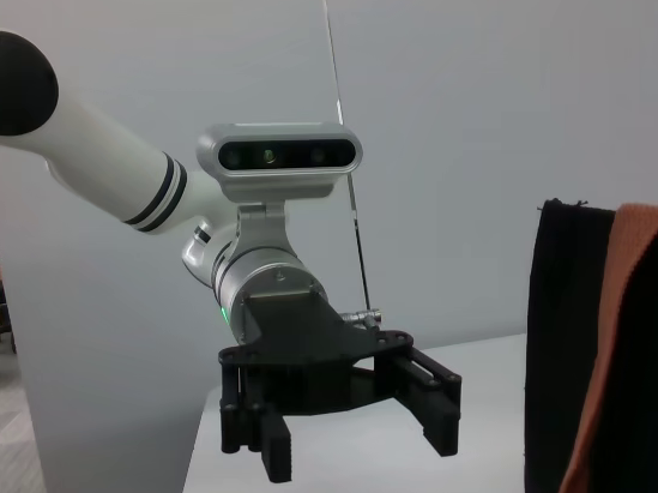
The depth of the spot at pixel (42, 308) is 79 cm.
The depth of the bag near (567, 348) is 26 cm.
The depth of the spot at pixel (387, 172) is 80 cm.
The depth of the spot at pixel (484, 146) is 80 cm.
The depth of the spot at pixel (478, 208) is 81 cm.
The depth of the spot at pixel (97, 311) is 79 cm.
